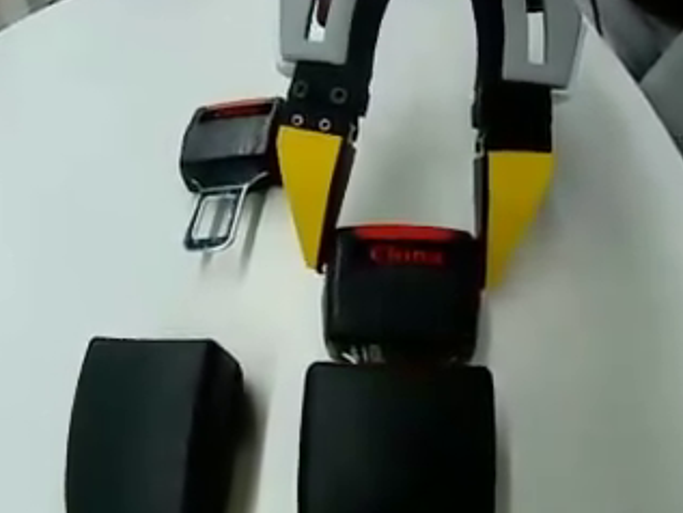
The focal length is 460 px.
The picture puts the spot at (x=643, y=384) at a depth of 5.3 inches.
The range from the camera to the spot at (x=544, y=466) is 4.9 inches.
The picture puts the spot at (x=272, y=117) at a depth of 8.0 inches.
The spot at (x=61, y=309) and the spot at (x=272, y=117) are 5.1 inches apart.
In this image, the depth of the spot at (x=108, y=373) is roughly 4.9 inches.
